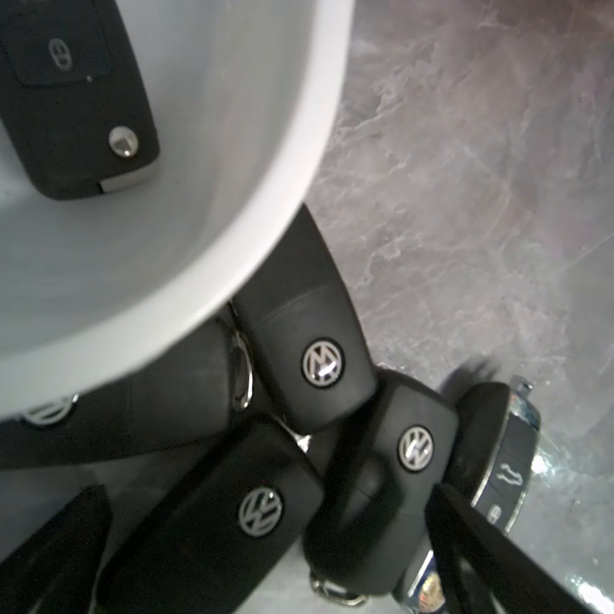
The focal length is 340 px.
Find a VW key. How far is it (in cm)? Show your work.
Position in the image: (256, 509)
Edges: (167, 494), (260, 580)
Apparent size = sqrt((260 - 167)**2 + (580 - 494)**2) = 127 px
True size ~ 3.2 cm
Distance from the camera = focal length * true size / apparent size = 340 * 3.2 / 127 = 8.6 cm
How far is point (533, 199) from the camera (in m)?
0.143
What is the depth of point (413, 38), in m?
0.128
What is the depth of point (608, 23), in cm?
15.8
